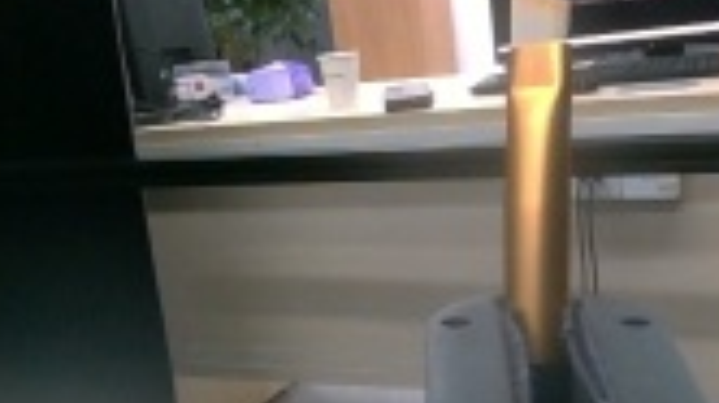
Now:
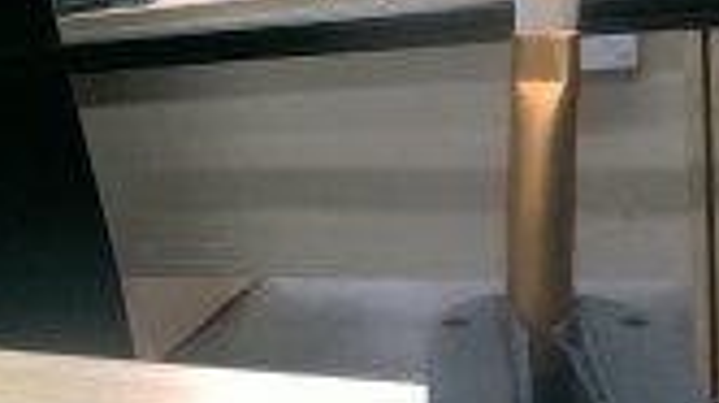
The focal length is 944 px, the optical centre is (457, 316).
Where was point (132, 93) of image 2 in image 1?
[196, 201]
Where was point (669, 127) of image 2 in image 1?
[708, 256]
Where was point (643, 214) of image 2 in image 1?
[680, 337]
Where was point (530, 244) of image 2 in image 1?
moved
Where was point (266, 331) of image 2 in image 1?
out of view
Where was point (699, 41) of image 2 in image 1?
out of view
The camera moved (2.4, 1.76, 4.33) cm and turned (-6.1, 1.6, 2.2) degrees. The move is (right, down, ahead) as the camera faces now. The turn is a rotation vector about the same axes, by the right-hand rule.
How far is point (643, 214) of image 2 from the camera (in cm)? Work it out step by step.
Match in image 1: (680, 337)
Lens distortion: small
Corrected for the turn = (680, 337) rotated by (6.1, -1.6, -2.2) degrees = (652, 228)
Disparity in y = 228 - 214 = 14 px
Pixels from centre = 228 - 316 = -88 px
Depth = (focal length * move down - pixels from centre * move ahead) / disparity = (944 * 1.76 - (-88) * 4.33) / 14 = (1661.44 - (-381.04)) / 14 = 2042.48 / 14 = 145.9 cm
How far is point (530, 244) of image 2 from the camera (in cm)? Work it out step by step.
Match in image 1: it moved, so can't triangulate
Estimated depth: about 10.4 cm
